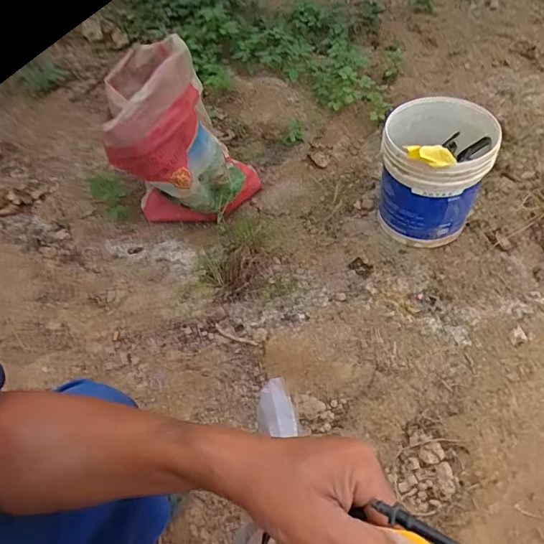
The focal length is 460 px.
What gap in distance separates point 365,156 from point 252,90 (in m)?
0.433

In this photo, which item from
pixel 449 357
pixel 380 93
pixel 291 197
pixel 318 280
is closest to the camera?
pixel 449 357

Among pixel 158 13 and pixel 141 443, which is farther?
pixel 158 13

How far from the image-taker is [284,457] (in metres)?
0.288

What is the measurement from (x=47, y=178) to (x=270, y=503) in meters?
1.272

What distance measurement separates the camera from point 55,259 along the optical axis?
3.726 ft

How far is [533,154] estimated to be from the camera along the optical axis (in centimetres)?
140.1

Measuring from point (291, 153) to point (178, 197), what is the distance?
406mm

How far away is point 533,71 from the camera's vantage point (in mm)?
1707

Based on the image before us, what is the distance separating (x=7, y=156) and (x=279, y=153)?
790mm

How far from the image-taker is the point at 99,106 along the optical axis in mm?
1333

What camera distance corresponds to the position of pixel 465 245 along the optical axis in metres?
1.163

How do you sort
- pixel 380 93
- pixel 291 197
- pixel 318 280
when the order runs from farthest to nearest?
1. pixel 380 93
2. pixel 291 197
3. pixel 318 280

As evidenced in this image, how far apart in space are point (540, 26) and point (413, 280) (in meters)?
1.624

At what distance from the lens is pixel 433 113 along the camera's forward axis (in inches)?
41.88

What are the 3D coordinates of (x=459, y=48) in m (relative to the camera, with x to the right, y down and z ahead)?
(0.748, -0.891, 1.821)

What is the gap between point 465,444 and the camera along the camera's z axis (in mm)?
885

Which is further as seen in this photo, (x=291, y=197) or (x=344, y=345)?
(x=291, y=197)

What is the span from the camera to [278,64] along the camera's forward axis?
151.5 cm

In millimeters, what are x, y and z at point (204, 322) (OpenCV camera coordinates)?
(-155, 117, 1053)

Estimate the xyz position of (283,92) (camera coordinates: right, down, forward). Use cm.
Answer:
(3.8, -58.1, 147.6)

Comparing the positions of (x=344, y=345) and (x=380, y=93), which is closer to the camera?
(x=344, y=345)

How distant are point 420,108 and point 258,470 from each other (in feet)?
3.243
